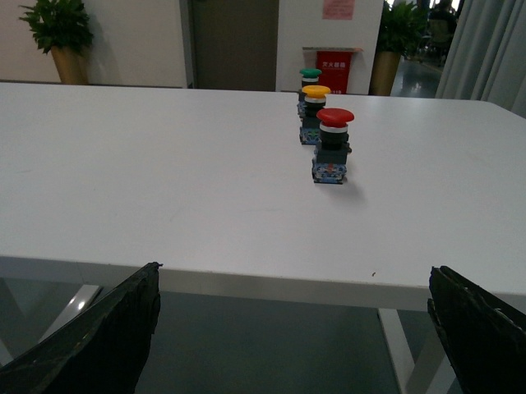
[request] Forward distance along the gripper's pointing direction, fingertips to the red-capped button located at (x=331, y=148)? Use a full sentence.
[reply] Looking down the gripper's axis, the fingertips are behind the red-capped button located at (x=331, y=148) by 24.3 cm.
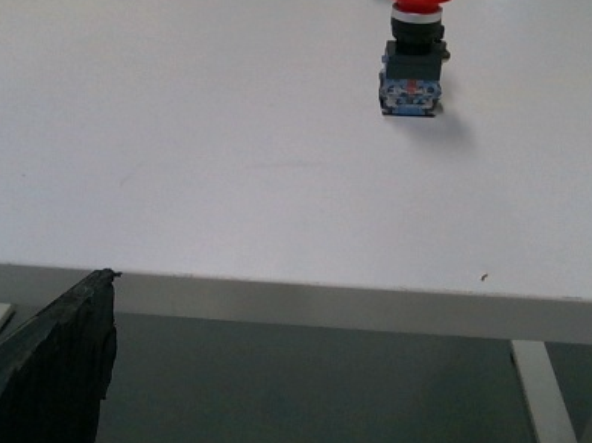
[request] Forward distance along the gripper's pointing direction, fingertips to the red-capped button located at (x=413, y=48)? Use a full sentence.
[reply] Looking down the gripper's axis, the fingertips are behind the red-capped button located at (x=413, y=48) by 24.3 cm.
